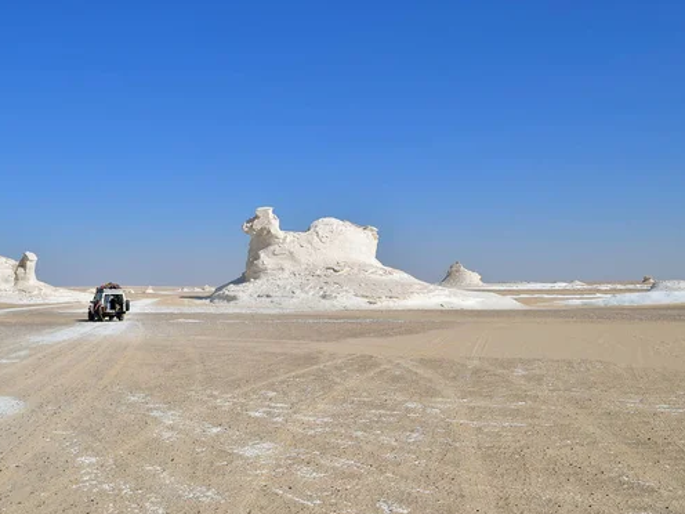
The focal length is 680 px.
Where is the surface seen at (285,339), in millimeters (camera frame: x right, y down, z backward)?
(-1656, 2372, -19502)

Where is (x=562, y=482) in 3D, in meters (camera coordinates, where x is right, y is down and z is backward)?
(1.82, 1.87, -5.66)

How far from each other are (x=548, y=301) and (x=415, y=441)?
49971 millimetres

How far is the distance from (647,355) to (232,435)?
1106cm

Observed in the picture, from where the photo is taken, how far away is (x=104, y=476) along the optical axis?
19.0 feet

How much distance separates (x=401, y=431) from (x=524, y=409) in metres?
2.16

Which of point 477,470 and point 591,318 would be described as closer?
point 477,470

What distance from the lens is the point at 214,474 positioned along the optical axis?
581 cm

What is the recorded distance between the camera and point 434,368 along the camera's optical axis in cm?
1302

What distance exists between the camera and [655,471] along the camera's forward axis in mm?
5986

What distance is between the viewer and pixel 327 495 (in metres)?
5.29

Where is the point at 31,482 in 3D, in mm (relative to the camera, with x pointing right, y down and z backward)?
(-2604, 1889, -5596)

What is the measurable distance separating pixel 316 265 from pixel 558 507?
137ft

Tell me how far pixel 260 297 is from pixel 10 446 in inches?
1439

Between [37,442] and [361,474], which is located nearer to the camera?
[361,474]

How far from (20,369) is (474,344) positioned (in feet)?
35.5

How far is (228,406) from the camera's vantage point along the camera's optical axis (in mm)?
8968

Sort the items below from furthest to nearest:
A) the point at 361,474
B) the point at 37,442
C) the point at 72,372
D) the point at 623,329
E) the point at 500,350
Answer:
1. the point at 623,329
2. the point at 500,350
3. the point at 72,372
4. the point at 37,442
5. the point at 361,474

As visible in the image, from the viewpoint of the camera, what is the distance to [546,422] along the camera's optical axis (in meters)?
8.05

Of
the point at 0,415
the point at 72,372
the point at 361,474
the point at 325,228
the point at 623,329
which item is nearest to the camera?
the point at 361,474

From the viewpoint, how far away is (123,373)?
12369 millimetres

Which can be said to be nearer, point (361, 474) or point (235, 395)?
point (361, 474)

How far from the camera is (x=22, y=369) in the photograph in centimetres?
1299
